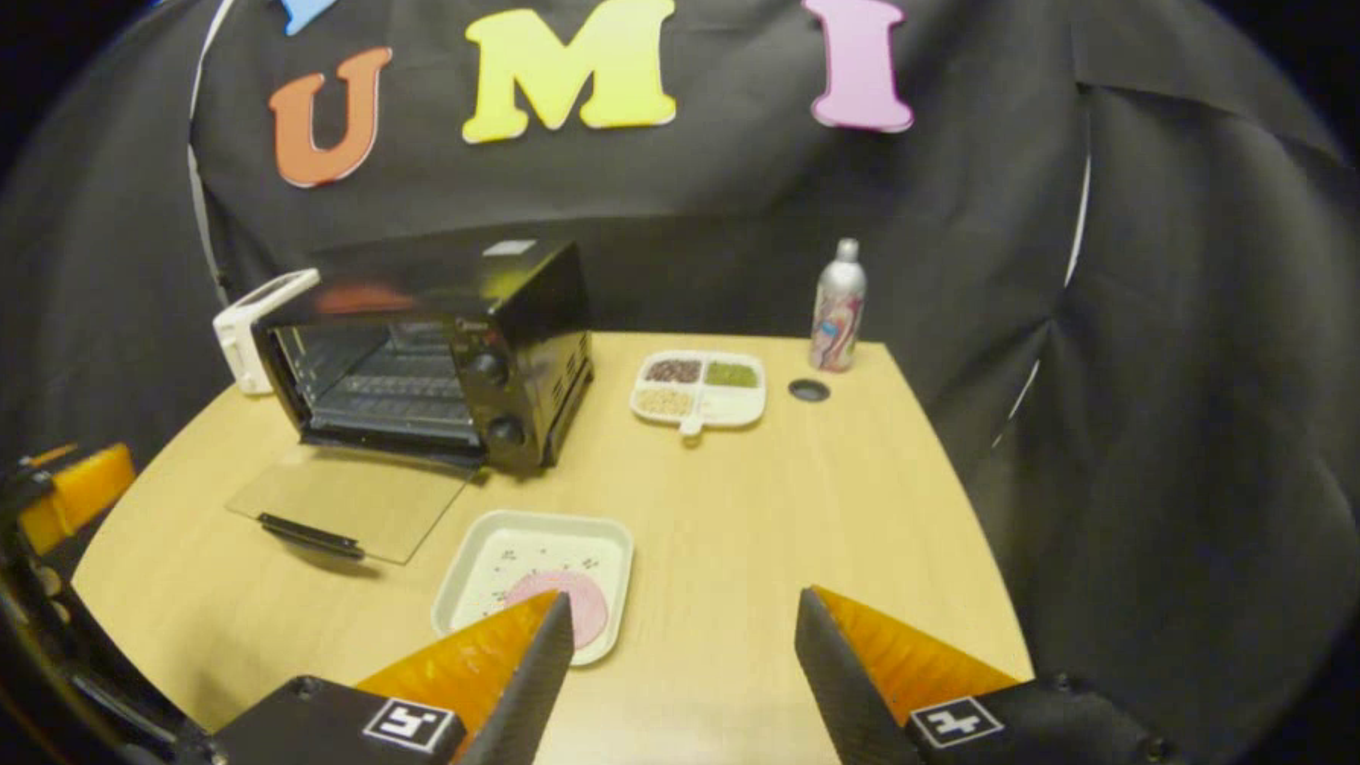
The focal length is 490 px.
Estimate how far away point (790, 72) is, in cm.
53.6
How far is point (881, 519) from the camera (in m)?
0.410
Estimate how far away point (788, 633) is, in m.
0.316
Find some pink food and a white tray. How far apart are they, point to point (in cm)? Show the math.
Pink food: at (589, 601), depth ≈ 34.6 cm
White tray: at (724, 403), depth ≈ 56.3 cm
Offset in the image plane ≈ 21.4 cm
Depth offset = 56.3 - 34.6 = 21.7 cm
Total distance = sqrt(offset in the image plane^2 + depth offset^2) = sqrt(21.4^2 + 21.7^2) = 30.5 cm
